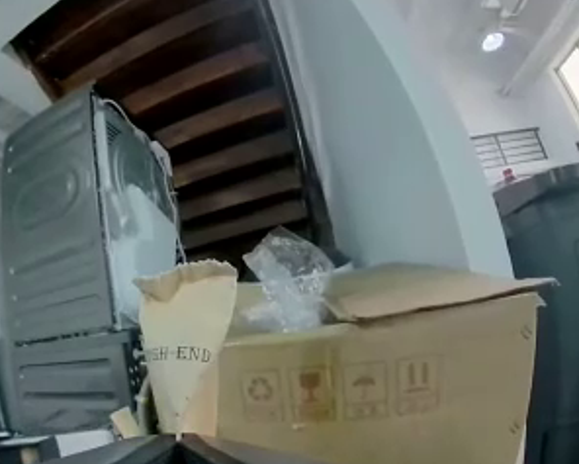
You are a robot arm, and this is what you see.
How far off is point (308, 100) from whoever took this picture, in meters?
The depth is 1.910 meters.
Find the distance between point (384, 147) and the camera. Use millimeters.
About 908 millimeters from the camera.
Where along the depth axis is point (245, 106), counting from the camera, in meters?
It's roughly 1.728 meters from the lens.
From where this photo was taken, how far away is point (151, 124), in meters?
1.670 meters, roughly.
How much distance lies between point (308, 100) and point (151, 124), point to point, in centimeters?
They're about 98.6 centimeters apart.
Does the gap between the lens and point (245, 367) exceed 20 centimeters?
yep
